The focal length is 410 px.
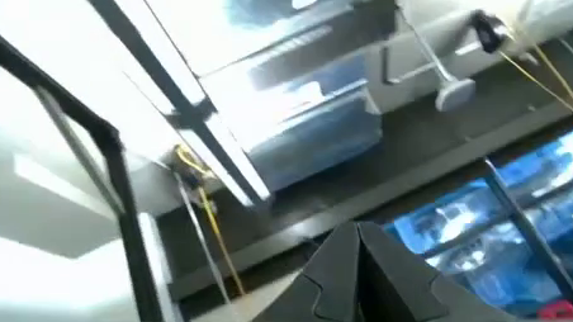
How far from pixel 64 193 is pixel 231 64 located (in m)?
1.476

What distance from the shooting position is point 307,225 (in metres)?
3.916

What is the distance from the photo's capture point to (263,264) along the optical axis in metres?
3.941

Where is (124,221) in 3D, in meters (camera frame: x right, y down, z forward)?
(-0.352, 0.133, 0.927)

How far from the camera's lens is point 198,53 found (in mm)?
2561

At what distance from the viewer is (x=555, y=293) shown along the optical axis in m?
3.373

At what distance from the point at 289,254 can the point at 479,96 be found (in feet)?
8.239

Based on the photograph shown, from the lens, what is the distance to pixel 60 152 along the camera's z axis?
8.789 feet

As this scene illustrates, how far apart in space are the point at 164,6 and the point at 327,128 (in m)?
1.769

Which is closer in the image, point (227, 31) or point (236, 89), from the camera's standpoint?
point (227, 31)

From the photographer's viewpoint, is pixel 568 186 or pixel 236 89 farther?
pixel 568 186

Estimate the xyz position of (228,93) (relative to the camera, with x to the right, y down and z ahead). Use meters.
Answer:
(-0.393, -0.470, 2.897)

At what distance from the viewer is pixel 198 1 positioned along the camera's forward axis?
7.460 feet

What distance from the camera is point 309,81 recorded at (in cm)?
309.5

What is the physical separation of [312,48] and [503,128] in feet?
7.501

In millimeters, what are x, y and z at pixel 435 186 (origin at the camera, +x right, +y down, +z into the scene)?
(1484, 258, 3964)

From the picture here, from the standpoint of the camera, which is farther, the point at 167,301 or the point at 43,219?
the point at 167,301

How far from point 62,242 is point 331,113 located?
2369 millimetres

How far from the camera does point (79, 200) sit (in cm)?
306.6

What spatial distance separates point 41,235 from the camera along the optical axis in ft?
10.406

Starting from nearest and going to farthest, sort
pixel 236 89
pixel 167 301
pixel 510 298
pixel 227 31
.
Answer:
pixel 227 31
pixel 236 89
pixel 510 298
pixel 167 301

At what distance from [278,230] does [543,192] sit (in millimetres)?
2578

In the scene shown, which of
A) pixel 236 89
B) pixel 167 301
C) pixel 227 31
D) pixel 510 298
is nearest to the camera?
pixel 227 31
